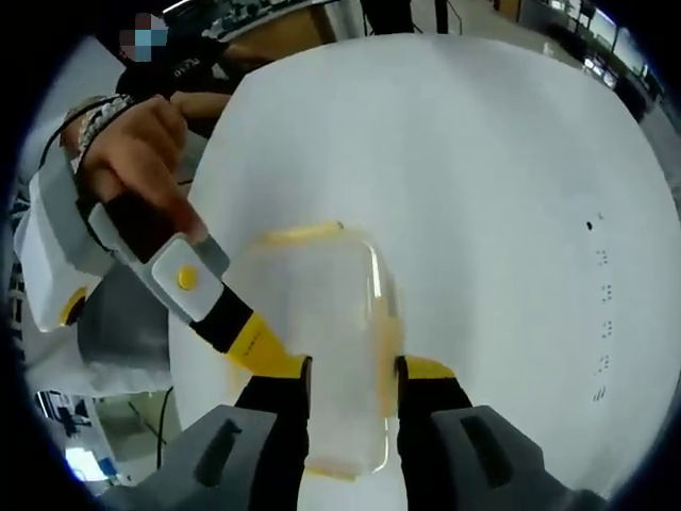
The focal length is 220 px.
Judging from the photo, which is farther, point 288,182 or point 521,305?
point 288,182

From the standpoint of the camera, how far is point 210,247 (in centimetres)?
8.7

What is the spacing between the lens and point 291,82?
327 millimetres

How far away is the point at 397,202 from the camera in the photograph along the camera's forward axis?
217mm

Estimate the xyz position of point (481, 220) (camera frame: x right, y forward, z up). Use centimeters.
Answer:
(12.9, 19.2, 3.8)

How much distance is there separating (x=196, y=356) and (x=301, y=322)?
0.181 metres

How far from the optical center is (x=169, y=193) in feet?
0.241

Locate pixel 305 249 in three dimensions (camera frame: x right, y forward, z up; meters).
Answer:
(-0.045, 0.230, 0.010)

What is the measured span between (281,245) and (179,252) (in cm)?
17.5

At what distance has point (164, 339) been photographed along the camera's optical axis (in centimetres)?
25.3

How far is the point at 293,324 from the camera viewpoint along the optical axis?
215 millimetres

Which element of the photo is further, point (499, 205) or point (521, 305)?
point (499, 205)

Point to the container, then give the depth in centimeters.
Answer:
[319, 341], 20.4 centimeters

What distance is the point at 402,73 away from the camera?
26.6 cm

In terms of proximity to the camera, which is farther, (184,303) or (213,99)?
(213,99)

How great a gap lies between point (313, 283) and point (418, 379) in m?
0.155

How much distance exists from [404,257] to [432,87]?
0.266 metres

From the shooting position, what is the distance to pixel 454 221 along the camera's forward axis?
0.198 meters
